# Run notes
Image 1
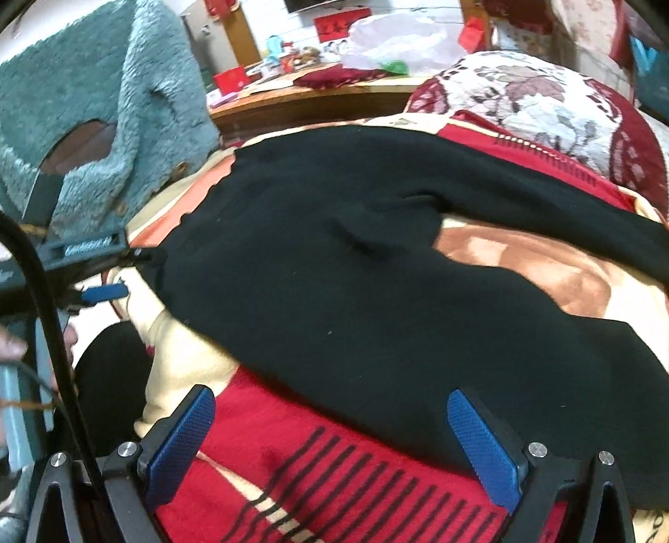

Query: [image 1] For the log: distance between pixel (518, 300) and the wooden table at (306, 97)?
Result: 851 mm.
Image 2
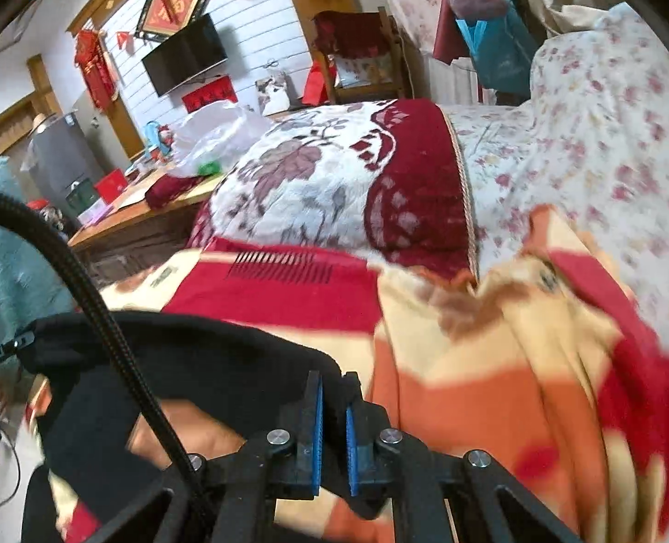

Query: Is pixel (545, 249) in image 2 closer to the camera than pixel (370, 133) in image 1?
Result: Yep.
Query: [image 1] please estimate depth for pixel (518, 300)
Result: 134 mm.
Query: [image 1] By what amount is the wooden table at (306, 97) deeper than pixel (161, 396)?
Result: 595 mm.
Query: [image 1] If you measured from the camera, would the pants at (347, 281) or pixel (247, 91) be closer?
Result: The pants at (347, 281).
